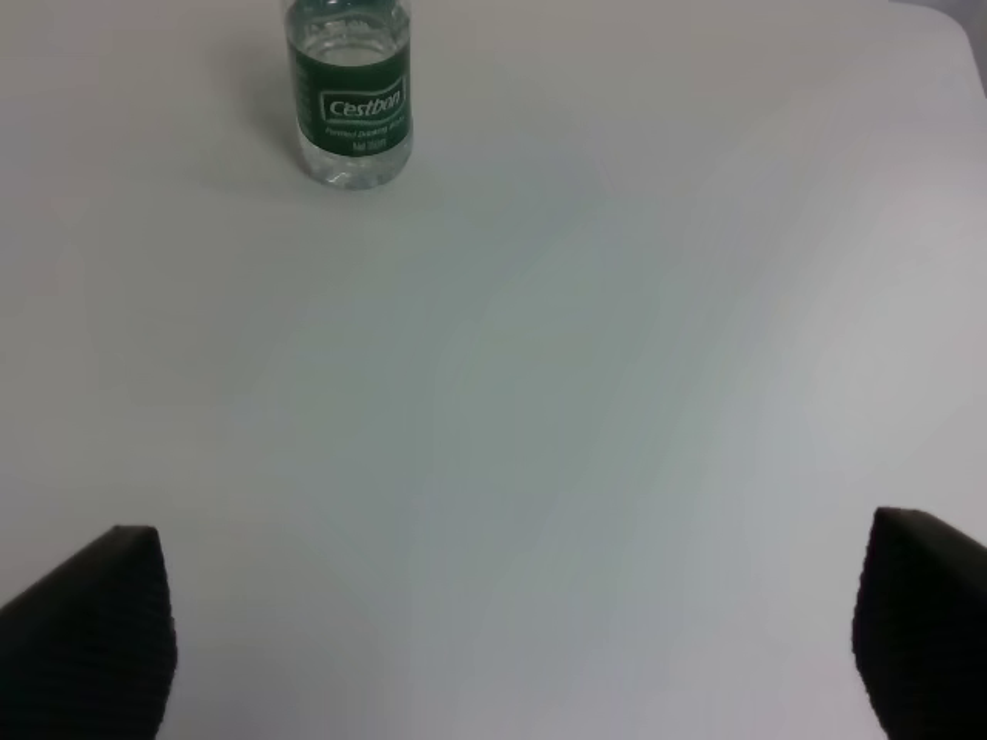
Q: from the fingertips, is the bottle located at column 347, row 45 under 60 centimeters away
A: Yes
